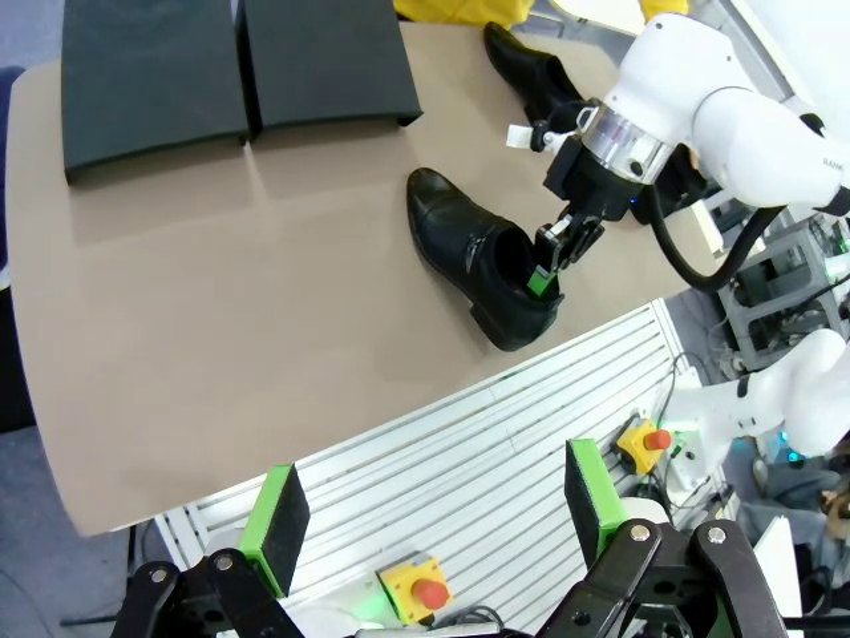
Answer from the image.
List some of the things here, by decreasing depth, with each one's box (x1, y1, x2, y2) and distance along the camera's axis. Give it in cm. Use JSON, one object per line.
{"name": "black box", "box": [236, 0, 422, 134], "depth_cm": 51.2}
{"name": "black box", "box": [62, 0, 248, 179], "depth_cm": 41.2}

